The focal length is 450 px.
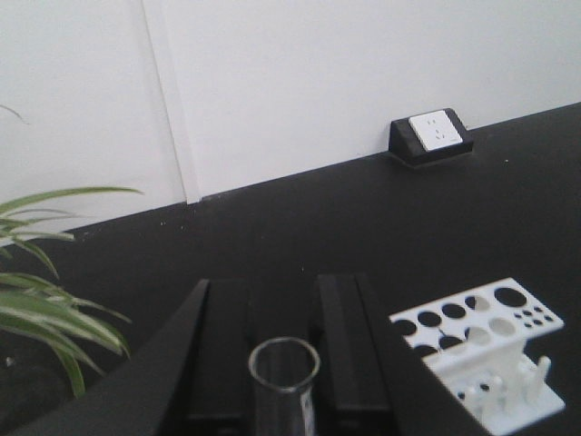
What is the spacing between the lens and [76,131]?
0.725 meters

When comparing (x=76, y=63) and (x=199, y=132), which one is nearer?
(x=76, y=63)

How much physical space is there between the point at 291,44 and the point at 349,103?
173mm

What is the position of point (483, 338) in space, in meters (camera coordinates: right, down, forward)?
(0.190, 0.132, 0.426)

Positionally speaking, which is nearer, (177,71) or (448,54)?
(177,71)

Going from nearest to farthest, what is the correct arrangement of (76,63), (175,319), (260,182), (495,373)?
(175,319) → (495,373) → (76,63) → (260,182)

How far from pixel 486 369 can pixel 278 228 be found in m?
0.404

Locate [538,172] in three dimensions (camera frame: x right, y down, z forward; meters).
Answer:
(0.491, -0.050, 0.865)

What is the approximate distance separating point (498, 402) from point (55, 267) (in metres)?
0.639

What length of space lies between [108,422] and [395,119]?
3.101 ft

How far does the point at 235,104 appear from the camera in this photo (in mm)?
803

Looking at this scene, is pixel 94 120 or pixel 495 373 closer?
pixel 495 373

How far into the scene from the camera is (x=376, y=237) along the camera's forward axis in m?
0.724

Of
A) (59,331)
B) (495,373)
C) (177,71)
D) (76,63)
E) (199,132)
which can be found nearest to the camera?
(59,331)

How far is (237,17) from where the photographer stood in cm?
73.6

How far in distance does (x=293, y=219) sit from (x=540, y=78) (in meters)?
0.713

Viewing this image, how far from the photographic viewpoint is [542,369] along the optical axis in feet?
1.414

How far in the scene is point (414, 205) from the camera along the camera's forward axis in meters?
0.793

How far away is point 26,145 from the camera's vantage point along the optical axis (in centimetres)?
70.8

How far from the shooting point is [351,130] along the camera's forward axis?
92.4 cm

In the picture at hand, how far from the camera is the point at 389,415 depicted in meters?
0.080

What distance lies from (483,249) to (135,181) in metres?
0.588

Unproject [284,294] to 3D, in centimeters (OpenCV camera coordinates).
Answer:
(0.4, 13.5, 62.6)
